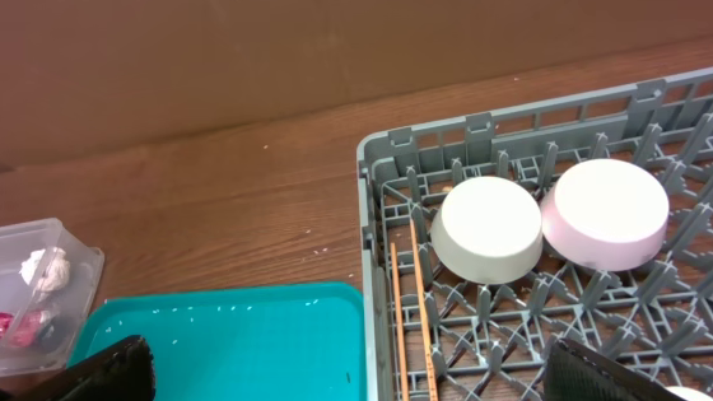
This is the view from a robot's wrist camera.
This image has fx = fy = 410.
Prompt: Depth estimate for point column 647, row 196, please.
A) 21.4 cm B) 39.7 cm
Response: B

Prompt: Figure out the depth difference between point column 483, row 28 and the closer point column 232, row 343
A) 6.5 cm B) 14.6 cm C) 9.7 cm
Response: C

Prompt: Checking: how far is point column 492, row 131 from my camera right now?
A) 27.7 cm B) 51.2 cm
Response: B

